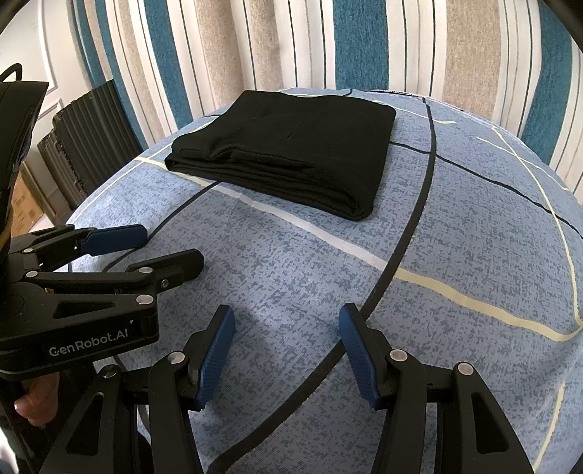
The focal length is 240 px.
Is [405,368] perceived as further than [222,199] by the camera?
No

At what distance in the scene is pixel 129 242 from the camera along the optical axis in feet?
0.501

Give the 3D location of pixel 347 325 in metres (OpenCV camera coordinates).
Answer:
(0.025, 0.038, 0.097)

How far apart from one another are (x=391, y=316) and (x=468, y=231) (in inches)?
3.58

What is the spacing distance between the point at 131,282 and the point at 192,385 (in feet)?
0.179

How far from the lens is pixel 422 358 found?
92 millimetres

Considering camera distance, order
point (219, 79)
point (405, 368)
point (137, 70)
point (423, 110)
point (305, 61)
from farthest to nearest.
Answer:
1. point (137, 70)
2. point (219, 79)
3. point (305, 61)
4. point (423, 110)
5. point (405, 368)

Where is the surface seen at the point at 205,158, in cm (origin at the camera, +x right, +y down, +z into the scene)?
(-7.5, -6.9, 19.1)

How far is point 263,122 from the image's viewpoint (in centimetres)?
22.8

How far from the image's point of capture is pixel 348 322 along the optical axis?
96 millimetres

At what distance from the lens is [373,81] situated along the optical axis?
42.9 centimetres

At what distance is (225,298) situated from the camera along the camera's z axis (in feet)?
0.418

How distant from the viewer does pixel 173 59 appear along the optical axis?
1.788ft

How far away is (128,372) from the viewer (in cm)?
6.1

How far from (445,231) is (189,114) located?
826 mm

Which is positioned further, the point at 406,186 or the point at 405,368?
the point at 406,186

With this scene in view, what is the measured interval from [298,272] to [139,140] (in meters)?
1.220

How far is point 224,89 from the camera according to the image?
0.586 m

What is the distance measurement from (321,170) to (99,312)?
0.138 meters

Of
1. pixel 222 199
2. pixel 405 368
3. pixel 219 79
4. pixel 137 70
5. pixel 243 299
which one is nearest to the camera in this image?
pixel 405 368

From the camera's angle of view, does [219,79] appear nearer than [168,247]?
No

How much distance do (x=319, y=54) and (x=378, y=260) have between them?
0.575 meters

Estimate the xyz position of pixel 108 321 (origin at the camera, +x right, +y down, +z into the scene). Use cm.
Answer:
(-6.4, 2.9, 6.1)
